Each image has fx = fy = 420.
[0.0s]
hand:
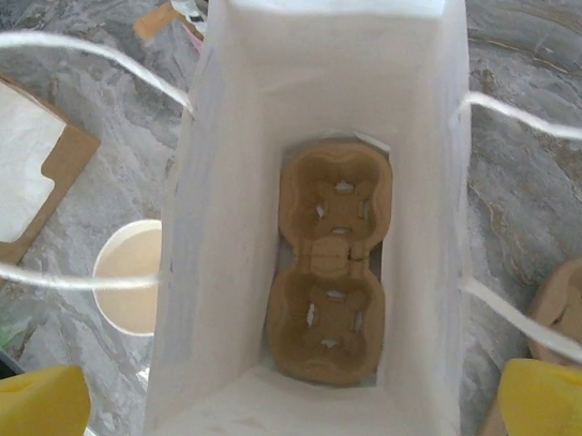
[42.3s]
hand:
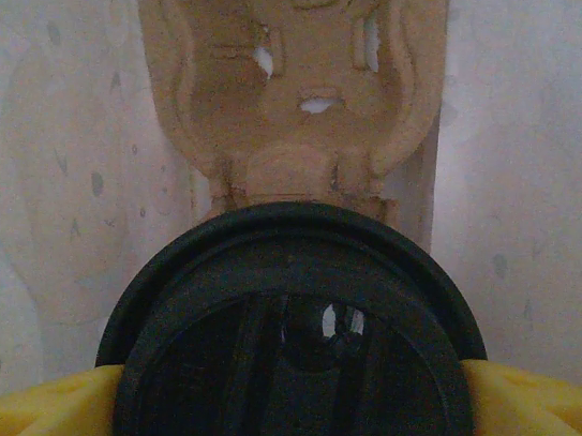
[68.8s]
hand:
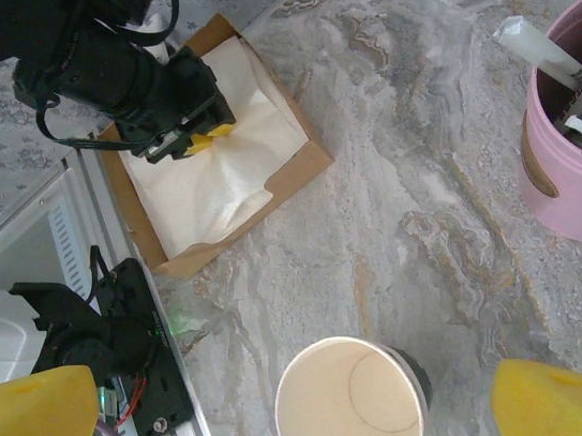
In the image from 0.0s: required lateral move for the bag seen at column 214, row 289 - Left
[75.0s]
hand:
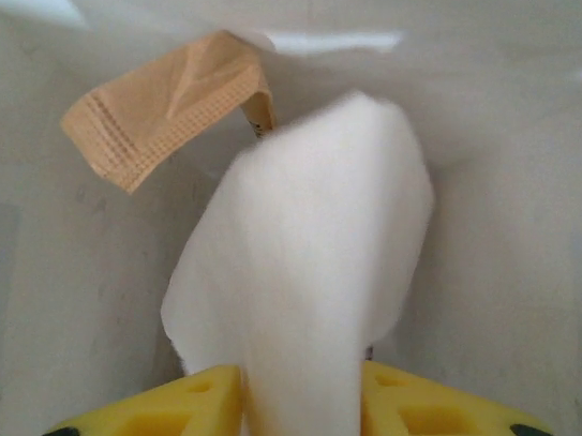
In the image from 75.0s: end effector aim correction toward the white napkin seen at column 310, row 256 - 0.3 centimetres to the right / 3.2 centimetres up
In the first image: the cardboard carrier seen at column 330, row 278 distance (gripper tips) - 29.2 centimetres
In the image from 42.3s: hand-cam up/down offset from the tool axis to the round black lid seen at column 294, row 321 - 1.7 centimetres up
